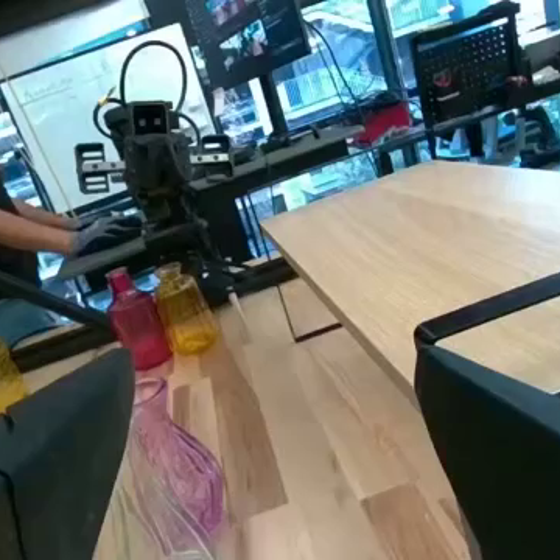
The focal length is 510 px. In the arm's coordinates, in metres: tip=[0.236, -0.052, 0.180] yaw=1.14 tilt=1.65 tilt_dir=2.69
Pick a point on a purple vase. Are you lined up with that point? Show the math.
Purple vase: pixel (182, 461)
Where the gripper would land if lowered straight down: (339, 552)
Offset right in the picture ≈ -0.117 m
Offset up in the picture ≈ 0.274 m
Picture right, in the arm's axes = (cos(yaw), sin(yaw)) = (cos(1.14), sin(1.14)) = (0.418, 0.909)
Picture up, in the arm's axes = (-sin(yaw), cos(yaw)) = (-0.909, 0.418)
Move = offset right × picture right + offset up × picture up = -0.117 × (0.418, 0.909) + 0.274 × (-0.909, 0.418) = (-0.298, 0.008) m
Target = tip + move = (0.236, -0.052) + (-0.298, 0.008) = (-0.062, -0.044) m
Distance to move = √((-0.298)² + 0.008²) = 0.298 m
Lined up (within 0.02 m)? 0.298 ≥ 0.02, so no
